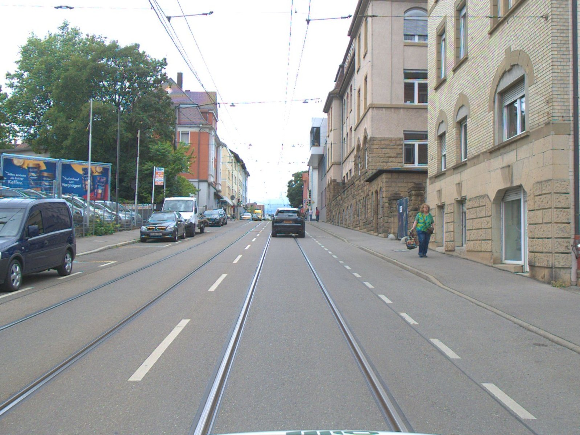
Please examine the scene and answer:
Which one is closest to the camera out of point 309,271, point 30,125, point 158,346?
point 158,346

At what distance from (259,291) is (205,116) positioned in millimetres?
66240

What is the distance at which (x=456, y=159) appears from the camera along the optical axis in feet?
64.8

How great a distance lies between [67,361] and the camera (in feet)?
20.1

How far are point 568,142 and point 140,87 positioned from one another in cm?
4212

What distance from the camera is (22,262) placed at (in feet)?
37.7

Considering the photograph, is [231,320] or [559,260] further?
[559,260]

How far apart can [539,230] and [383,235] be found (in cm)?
1997

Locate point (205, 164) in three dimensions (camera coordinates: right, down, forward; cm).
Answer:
(-1050, -626, 7313)

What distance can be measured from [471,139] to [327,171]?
53.4 m

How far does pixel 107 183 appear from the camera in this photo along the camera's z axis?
151ft

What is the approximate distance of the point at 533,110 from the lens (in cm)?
1375

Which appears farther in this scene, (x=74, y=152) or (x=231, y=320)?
(x=74, y=152)

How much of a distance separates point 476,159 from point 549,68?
4920 mm

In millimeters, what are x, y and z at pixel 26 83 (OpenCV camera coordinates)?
(-27962, -13604, 62648)

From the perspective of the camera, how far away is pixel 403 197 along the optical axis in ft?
100

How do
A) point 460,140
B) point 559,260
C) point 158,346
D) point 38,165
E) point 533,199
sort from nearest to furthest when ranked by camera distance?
1. point 158,346
2. point 559,260
3. point 533,199
4. point 460,140
5. point 38,165

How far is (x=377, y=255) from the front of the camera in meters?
21.3

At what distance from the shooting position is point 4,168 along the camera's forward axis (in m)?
41.9

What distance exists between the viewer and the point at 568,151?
1258 cm

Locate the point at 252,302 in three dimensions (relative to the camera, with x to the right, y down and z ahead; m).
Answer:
(-0.65, 1.42, 10.32)

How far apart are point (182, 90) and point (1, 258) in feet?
227

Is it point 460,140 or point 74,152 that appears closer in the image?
point 460,140
